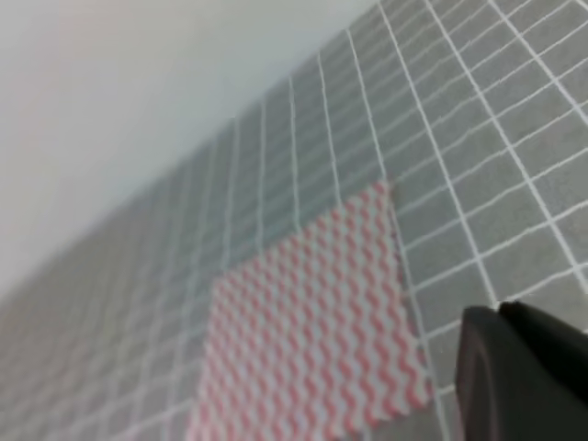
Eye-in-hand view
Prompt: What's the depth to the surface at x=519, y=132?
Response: 395 millimeters.

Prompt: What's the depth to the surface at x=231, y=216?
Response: 614 millimeters.

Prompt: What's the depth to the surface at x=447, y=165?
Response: 426 millimeters.

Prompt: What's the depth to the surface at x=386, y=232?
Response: 427 millimeters.

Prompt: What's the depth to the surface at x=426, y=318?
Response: 356 millimeters.

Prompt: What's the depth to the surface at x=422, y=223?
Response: 408 millimeters.

